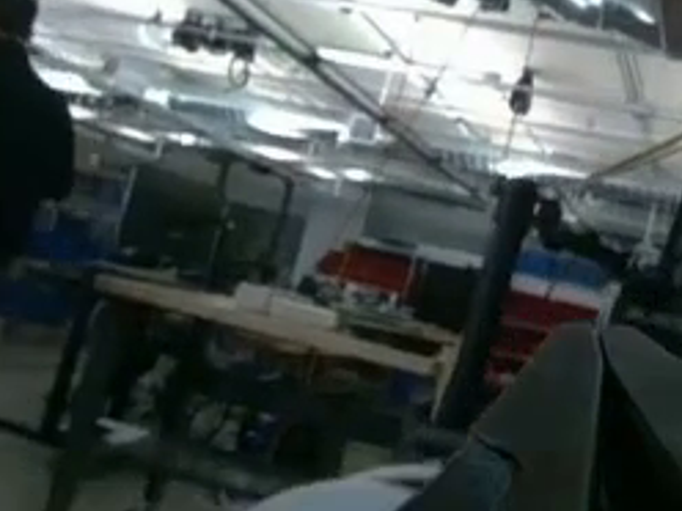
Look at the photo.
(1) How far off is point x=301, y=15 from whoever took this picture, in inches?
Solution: Estimated at 210.7 in.
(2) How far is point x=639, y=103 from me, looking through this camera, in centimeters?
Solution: Roughly 507.7 cm.
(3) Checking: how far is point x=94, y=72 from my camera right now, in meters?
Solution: Approximately 5.765 m.
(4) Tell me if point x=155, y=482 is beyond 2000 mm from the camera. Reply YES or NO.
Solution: YES.
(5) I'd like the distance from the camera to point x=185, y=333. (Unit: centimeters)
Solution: Depth: 375.3 cm.
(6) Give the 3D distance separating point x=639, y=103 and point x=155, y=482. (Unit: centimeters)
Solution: It comes to 331.6 cm.
